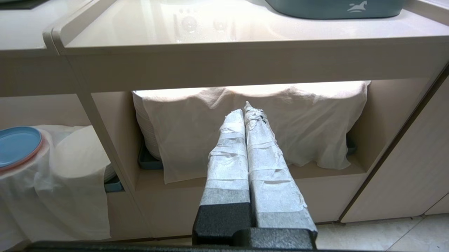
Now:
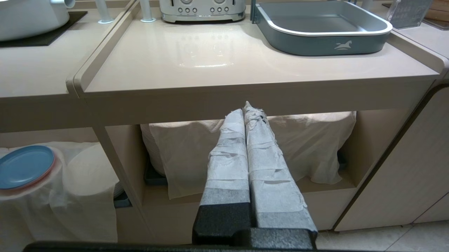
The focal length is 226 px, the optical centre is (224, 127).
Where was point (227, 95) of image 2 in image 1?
[228, 55]
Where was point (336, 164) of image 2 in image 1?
[344, 148]
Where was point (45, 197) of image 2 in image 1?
[29, 180]
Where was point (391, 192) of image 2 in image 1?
[403, 179]
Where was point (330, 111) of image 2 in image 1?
[342, 78]
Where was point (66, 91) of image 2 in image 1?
[43, 46]
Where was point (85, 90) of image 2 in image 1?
[65, 45]
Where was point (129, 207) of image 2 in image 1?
[122, 192]
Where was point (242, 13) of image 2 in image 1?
out of view
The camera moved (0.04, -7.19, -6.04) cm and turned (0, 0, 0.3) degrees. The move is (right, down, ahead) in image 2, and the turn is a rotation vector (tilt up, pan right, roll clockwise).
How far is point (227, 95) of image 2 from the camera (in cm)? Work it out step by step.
In image 1: (228, 55)
Lens distortion: small
With the camera's turn undone = (228, 55) rotated by (0, 0, -0.3) degrees = (228, 55)
Disparity in y = 55 - 95 = -40 px
Pixels from centre = 55 - 127 = -72 px
Depth = (focal length * move down - pixels from centre * move ahead) / disparity = (226 * (-7.19) - (-72) * (-6.04)) / (-40) = (-1624.94 - 434.88) / (-40) = -2059.82 / (-40) = 51.5 cm
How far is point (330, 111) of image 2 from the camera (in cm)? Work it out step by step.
In image 1: (342, 78)
Lens distortion: small
With the camera's turn undone = (342, 78) rotated by (0, 0, -0.3) degrees = (342, 77)
Disparity in y = 77 - 111 = -34 px
Pixels from centre = 77 - 127 = -50 px
Depth = (focal length * move down - pixels from centre * move ahead) / disparity = (226 * (-7.19) - (-50) * (-6.04)) / (-34) = (-1624.94 - 302) / (-34) = -1926.94 / (-34) = 56.7 cm
